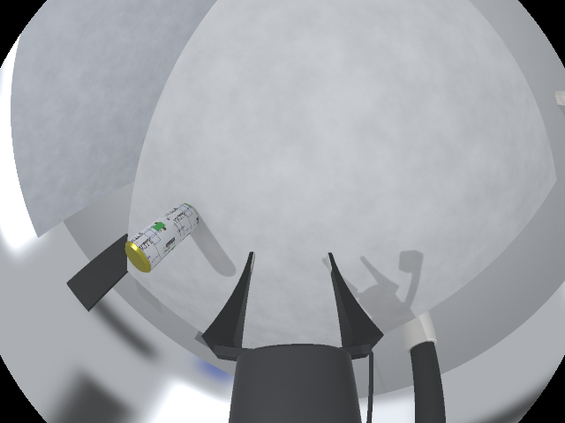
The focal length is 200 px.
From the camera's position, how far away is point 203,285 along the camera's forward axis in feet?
1.368

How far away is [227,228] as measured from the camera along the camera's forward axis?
31.8 cm

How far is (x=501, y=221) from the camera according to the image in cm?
18.7

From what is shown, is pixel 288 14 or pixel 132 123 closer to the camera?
pixel 288 14

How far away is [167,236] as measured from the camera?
24.8cm

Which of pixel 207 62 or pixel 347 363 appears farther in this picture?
pixel 207 62

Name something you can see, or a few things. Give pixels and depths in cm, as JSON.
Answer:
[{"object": "can", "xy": [161, 237], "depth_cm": 23.8}]

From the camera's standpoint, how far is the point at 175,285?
1.502 ft

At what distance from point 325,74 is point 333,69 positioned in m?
0.012

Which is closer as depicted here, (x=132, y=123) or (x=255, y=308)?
(x=255, y=308)

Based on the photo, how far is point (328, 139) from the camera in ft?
0.727

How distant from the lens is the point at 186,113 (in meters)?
0.244

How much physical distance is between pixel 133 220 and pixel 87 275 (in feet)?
5.741

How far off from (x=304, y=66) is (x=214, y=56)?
4.88 inches

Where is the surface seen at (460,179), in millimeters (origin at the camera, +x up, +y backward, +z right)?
(45, -192, 246)

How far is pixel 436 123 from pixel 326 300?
0.341 meters

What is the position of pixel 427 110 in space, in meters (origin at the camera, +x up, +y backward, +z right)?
(0.123, -0.171, 0.176)

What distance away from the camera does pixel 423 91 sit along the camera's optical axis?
16.2cm
